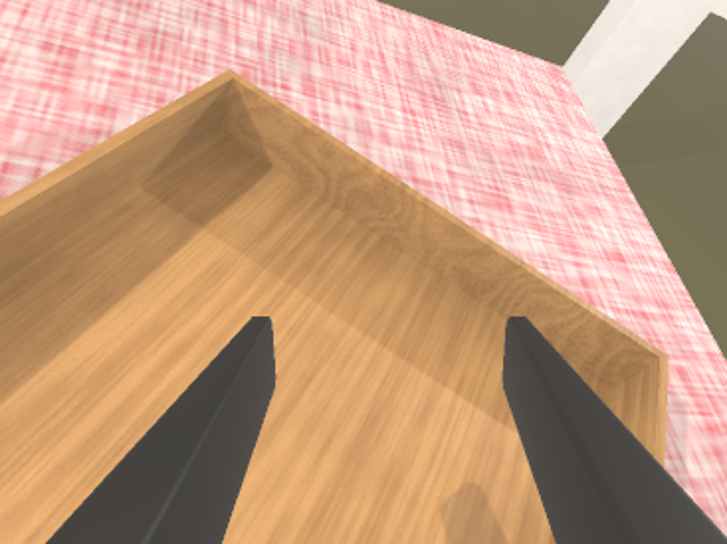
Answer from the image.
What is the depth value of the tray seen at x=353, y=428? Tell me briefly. Roughly 20.4 centimetres.
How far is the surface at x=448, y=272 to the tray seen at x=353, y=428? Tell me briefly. About 9.2 centimetres apart.
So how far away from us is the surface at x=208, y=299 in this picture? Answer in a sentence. The camera is 21.4 centimetres from the surface at x=208, y=299.
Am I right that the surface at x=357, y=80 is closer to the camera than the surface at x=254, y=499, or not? No
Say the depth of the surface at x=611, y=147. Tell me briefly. 253.6 centimetres or so.
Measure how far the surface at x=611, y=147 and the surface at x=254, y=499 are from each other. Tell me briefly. Estimated: 268.8 centimetres.
